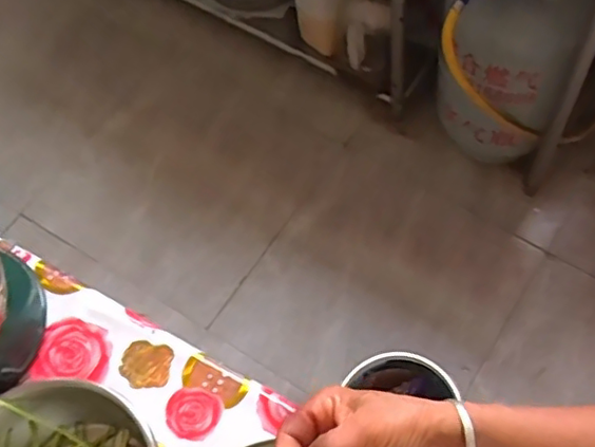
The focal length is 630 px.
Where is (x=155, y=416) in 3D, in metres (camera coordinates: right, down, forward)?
(-0.199, 0.277, 0.902)

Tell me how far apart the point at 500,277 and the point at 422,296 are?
0.669 feet

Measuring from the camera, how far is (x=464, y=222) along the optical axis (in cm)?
157.3

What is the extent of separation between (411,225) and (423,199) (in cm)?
7.9

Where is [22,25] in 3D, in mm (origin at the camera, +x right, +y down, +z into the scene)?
(-784, -562, 2027)

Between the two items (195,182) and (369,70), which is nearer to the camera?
(369,70)

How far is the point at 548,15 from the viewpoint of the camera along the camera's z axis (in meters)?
1.17

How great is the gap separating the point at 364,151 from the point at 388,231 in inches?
10.48

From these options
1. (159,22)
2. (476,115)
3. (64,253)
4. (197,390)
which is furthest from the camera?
(159,22)

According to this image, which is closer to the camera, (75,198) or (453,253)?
(453,253)

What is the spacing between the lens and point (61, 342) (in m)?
0.98

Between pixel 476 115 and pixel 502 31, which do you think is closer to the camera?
pixel 502 31

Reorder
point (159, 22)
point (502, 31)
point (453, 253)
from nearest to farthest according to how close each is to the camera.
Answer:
point (502, 31), point (453, 253), point (159, 22)

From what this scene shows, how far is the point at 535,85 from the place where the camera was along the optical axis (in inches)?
48.89

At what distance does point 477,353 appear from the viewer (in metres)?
1.42

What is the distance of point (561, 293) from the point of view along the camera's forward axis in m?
1.44

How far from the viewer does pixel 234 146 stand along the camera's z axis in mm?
1910

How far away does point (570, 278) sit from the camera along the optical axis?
1460 millimetres

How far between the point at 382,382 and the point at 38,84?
1381 millimetres

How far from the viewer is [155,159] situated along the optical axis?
6.188 ft

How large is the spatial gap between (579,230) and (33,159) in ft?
4.84

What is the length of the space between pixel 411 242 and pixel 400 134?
29.8cm

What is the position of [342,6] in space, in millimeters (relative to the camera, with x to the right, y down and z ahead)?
(108, -478, 1456)
